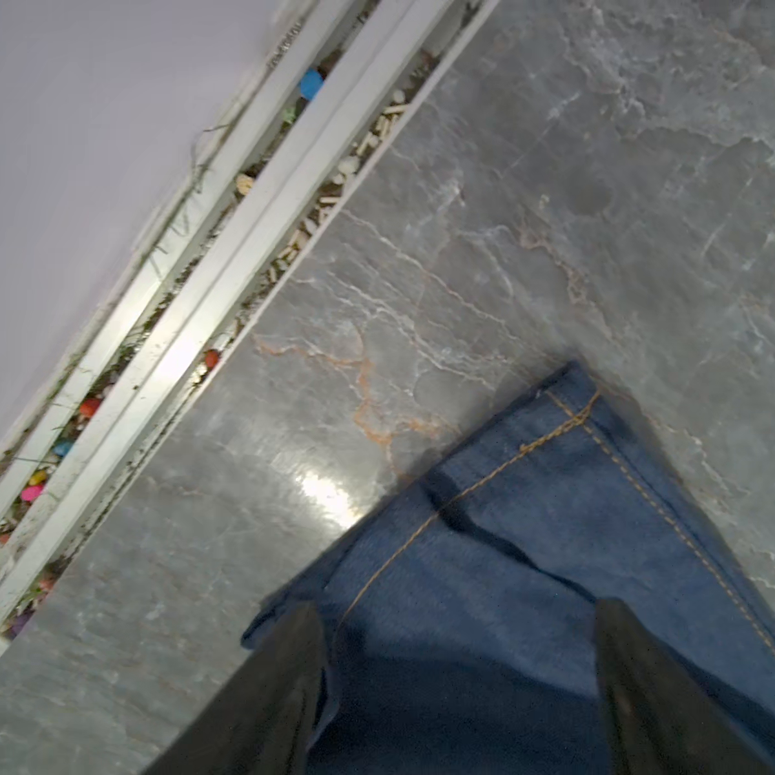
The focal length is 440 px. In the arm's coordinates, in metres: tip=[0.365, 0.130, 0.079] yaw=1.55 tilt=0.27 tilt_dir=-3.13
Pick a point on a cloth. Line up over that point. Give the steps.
Cloth: at (525, 570)
Where the gripper would land: (444, 497)
Offset right in the image ≈ 0.029 m
Offset up in the image ≈ -0.025 m
Image right, in the arm's axes = (cos(yaw), sin(yaw)) = (cos(1.55), sin(1.55)) = (0.021, 1.000)
Image up, in the arm's axes = (-sin(yaw), cos(yaw)) = (-1.000, 0.021)
Move = offset right * image right + offset up * image up = 0.029 * (0.021, 1.000) + (-0.025) * (-1.000, 0.021) = (0.026, 0.028) m
Target = tip + move = (0.365, 0.130) + (0.026, 0.028) = (0.391, 0.158) m
Distance to move = sqrt(0.026^2 + 0.028^2) = 0.038 m
Lined up already (within 0.02 m)? 0.038 >= 0.02, so no
